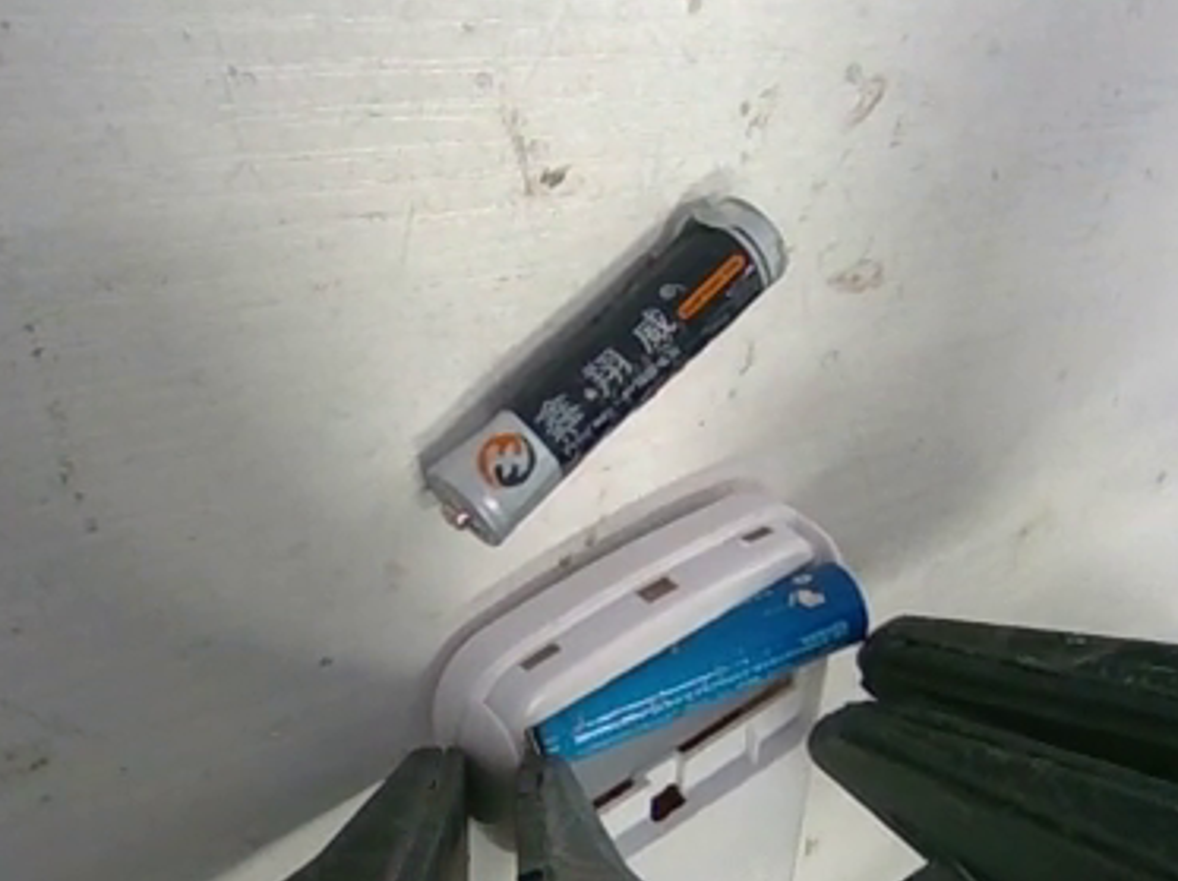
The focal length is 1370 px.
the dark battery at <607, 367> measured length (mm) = 42
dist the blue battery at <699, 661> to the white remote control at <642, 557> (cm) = 1.4
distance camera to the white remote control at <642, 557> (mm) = 156
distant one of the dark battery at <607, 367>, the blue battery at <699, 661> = blue battery
